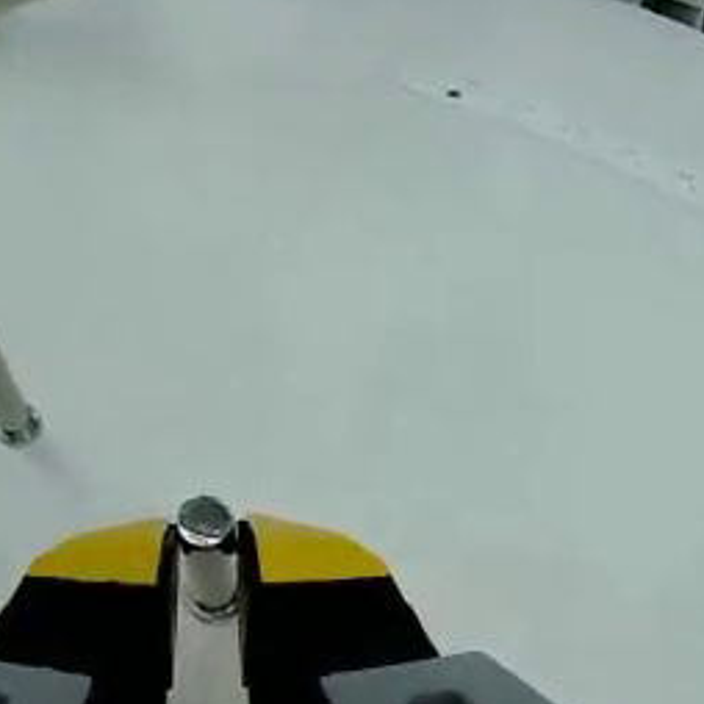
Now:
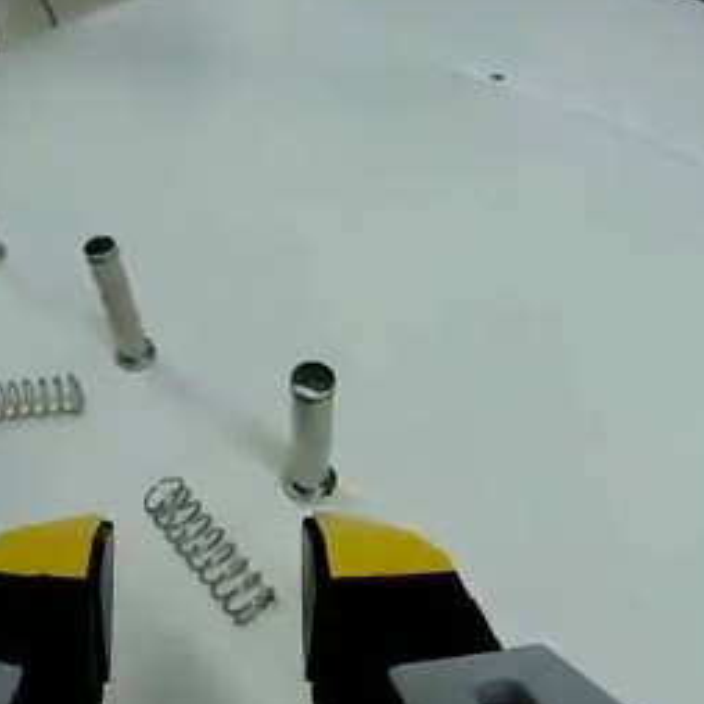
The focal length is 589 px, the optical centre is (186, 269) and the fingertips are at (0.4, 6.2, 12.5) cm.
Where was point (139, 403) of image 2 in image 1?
[20, 485]
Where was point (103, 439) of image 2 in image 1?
out of view
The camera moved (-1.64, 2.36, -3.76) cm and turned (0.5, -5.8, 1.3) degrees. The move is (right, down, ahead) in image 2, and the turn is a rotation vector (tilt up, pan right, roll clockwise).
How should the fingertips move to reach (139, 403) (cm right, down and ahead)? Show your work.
In image 1: (20, 485)
Lens distortion: too large to triangulate
Estimated depth ≈ 21.7 cm
Right of the camera = (x − centre x) × depth / focal length = (139 − 186) × 21.7 / 589 = -1.7 cm
Down from the camera = (y − centre y) × depth / focal length = (403 − 269) × 21.7 / 589 = 4.9 cm
Offset = (right, down, depth) − fingertips = (-1.7, 4.9, 21.7) − (0.4, 6.2, 12.5) = (-2.1, -1.3, 9.2) cm
Between the fingers? no
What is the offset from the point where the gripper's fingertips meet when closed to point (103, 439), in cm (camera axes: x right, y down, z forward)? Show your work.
In image 1: out of view, so can't triangulate
Estimated depth ≈ 20.6 cm
Right of the camera ≈ -3.0 cm
Down from the camera ≈ 6.2 cm
Offset = (right, down, depth) − fingertips = (-3.0, 6.2, 20.6) − (0.4, 6.2, 12.5) = (-3.4, 0.0, 8.1) cm
Between the fingers? no
